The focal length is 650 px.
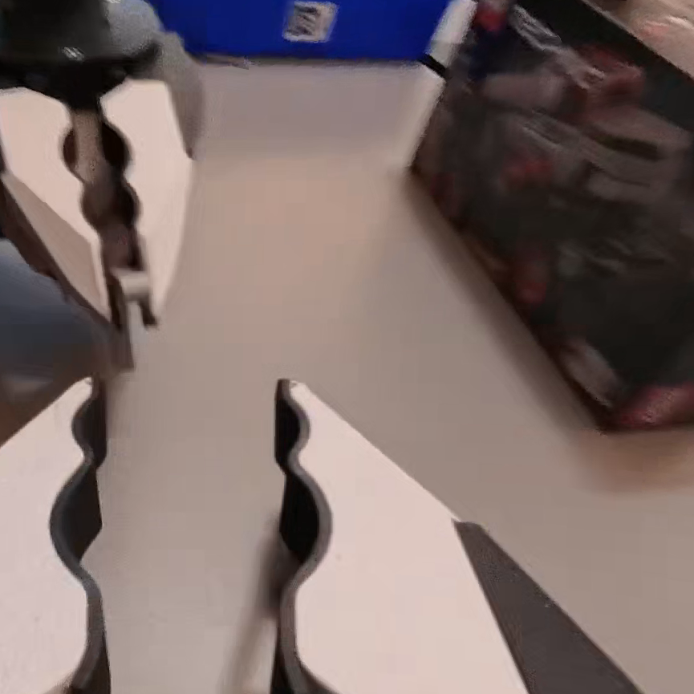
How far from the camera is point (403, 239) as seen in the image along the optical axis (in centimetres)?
46.5

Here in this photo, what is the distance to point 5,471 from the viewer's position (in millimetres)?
89

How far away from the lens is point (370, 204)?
0.488 meters

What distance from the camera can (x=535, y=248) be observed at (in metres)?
0.422

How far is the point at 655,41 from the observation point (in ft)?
1.215

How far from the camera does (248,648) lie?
0.742 ft

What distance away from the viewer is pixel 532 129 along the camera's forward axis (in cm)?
42.5

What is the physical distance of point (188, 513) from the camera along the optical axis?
259 millimetres

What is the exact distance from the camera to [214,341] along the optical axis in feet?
1.116
